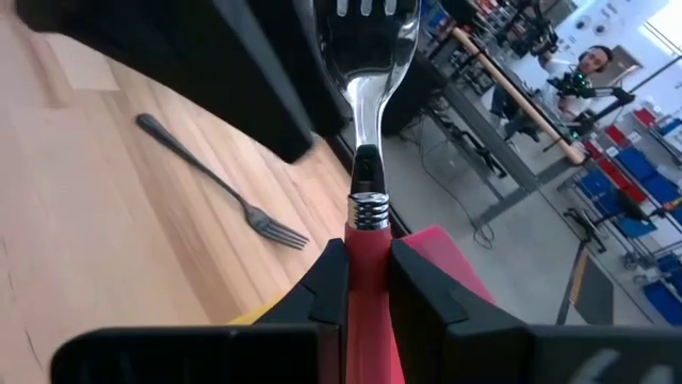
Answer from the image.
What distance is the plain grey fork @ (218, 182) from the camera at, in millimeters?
350 millimeters
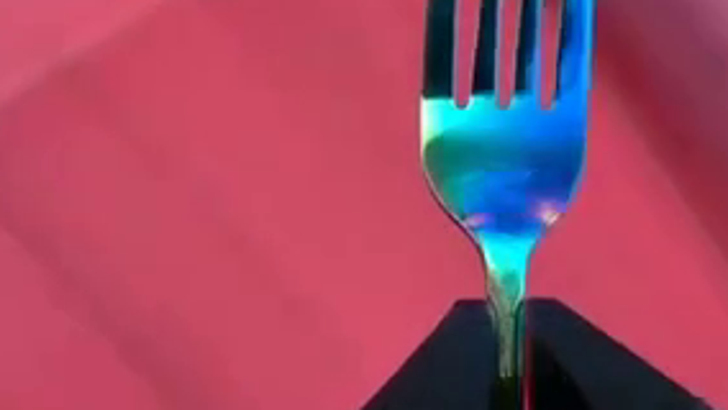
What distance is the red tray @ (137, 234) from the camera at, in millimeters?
176 millimeters
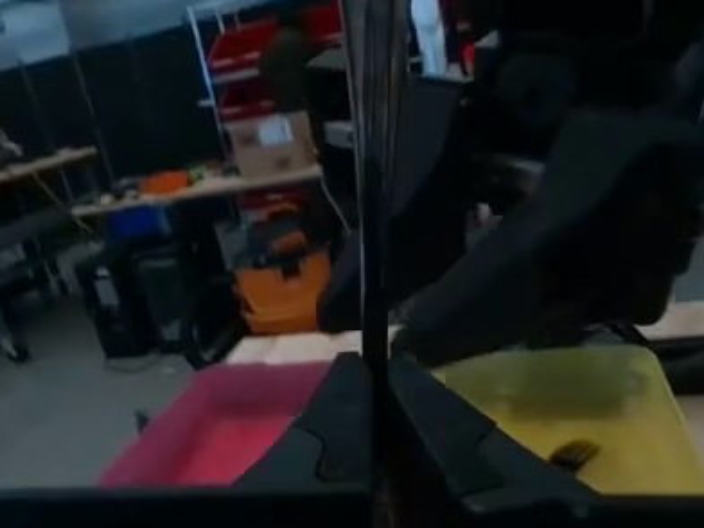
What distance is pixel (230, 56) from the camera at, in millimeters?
3887 millimeters
